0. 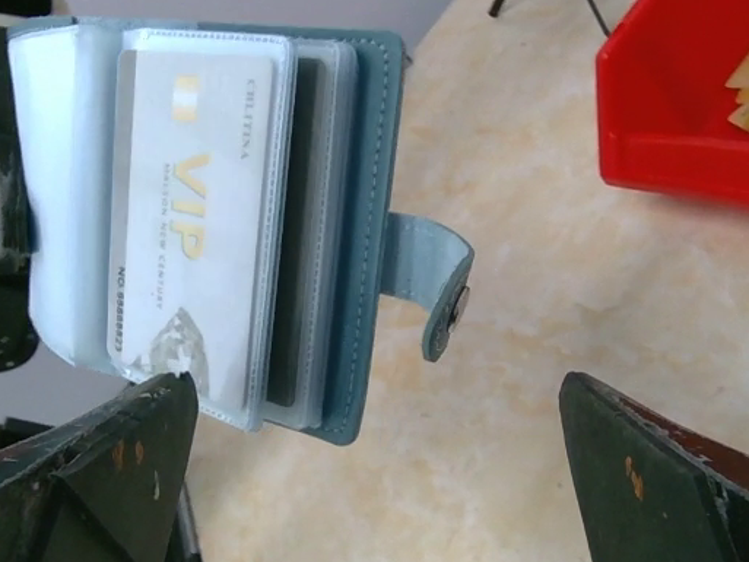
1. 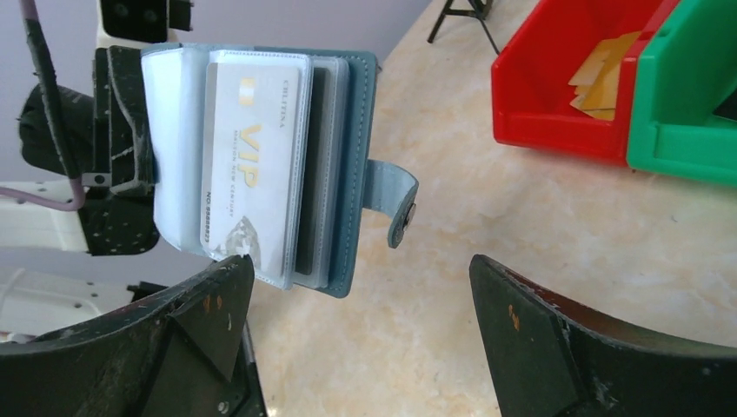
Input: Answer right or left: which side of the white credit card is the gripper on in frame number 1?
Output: right
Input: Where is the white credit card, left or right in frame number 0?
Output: left
